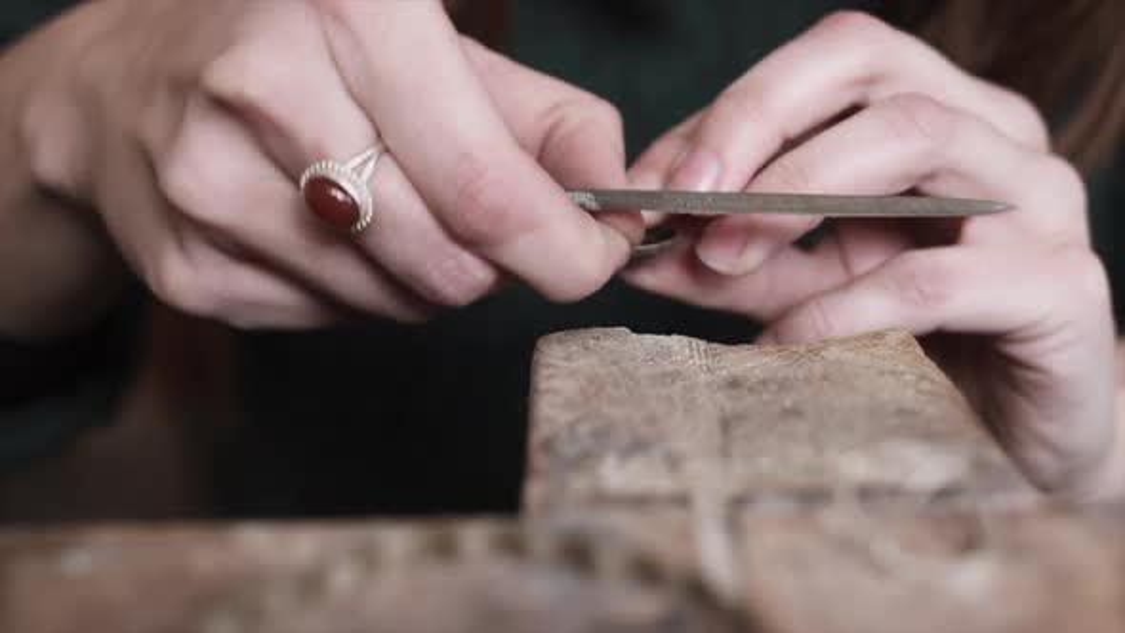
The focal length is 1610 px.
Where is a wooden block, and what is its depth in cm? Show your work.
Location: (750, 422)
Edges: (532, 414), (986, 433)
Size in the image = √((986 − 532)² + (433 − 414)²) = 454 px
Physical size ≈ 6.6 cm
Distance = focal length × physical size ÷ size in the image = 1610 × 6.6 ÷ 454 = 23.4 cm
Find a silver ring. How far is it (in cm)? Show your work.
Location: (342, 189)
Edges: (319, 218), (382, 142)
Size in the image = √((382 − 319)² + (218 − 142)²) = 99 px
Physical size ≈ 1.8 cm
Distance = focal length × physical size ÷ size in the image = 1610 × 1.8 ÷ 99 = 29.3 cm
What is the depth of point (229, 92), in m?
0.292
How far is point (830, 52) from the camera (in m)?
0.330
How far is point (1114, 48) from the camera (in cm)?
40.2
